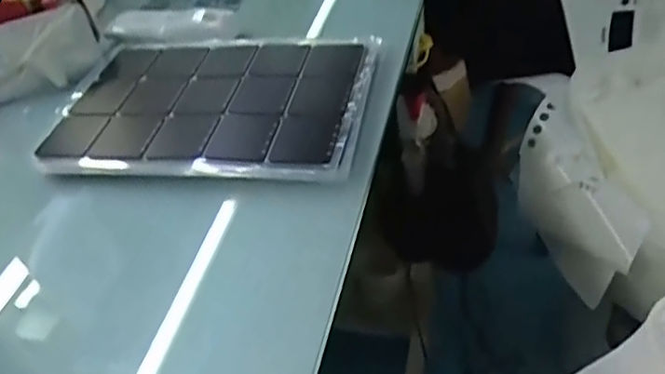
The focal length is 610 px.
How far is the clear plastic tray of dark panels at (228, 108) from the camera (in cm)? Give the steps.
Opposite edges: (62, 108), (364, 108)
Physical size ≈ 27.4 cm
Size in pixels = 364 - 62 = 302 px
Depth = focal length · physical size / size in pixels = 610 · 27.4 / 302 = 55.3 cm
